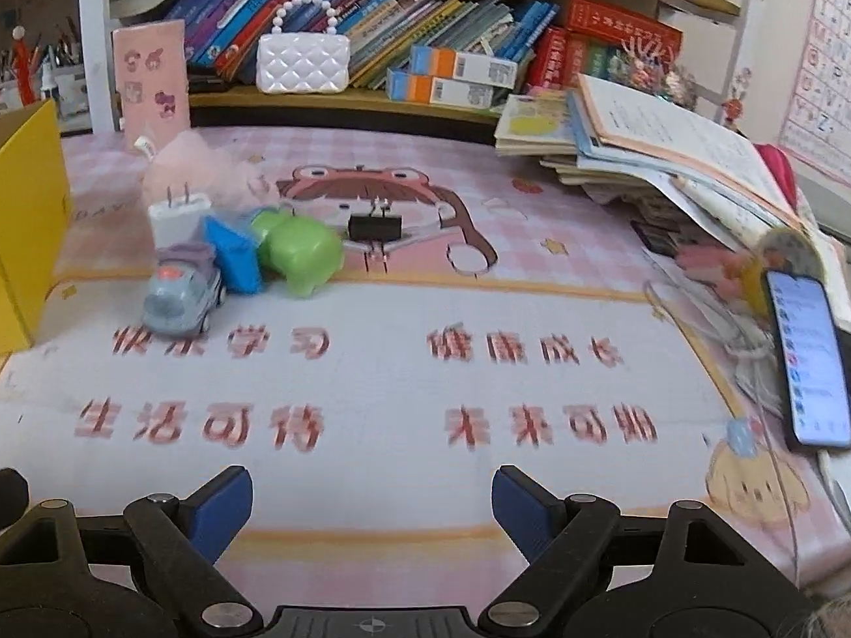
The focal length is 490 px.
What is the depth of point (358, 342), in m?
0.29
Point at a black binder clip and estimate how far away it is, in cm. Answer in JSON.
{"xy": [375, 225], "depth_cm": 37.0}
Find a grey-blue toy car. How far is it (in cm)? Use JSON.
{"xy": [181, 299], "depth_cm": 25.9}
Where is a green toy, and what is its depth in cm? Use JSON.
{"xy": [302, 253], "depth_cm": 30.1}
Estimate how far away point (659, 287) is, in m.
0.38
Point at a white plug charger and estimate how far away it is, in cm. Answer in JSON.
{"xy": [178, 217], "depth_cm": 29.7}
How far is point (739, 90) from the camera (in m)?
0.50
